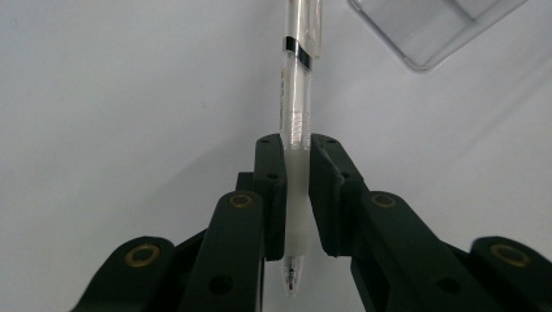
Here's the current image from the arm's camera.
Camera-to-point x=537, y=14 range?
(1) 3.1 centimetres (2) 15.3 centimetres (3) 9.0 centimetres (4) 5.3 centimetres
-> (2) 15.3 centimetres
How far away from the viewer does point x=504, y=14 sit?
(1) 15.3 centimetres (2) 10.0 centimetres
-> (1) 15.3 centimetres
What is the Euclidean distance between point x=504, y=14 and point x=136, y=63?
(1) 19.8 centimetres (2) 9.7 centimetres (3) 28.3 centimetres (4) 13.8 centimetres
-> (1) 19.8 centimetres
What distance separates point x=80, y=189 from the camera?
(1) 13.6 centimetres (2) 3.2 centimetres (3) 27.9 centimetres (4) 6.6 centimetres
-> (1) 13.6 centimetres
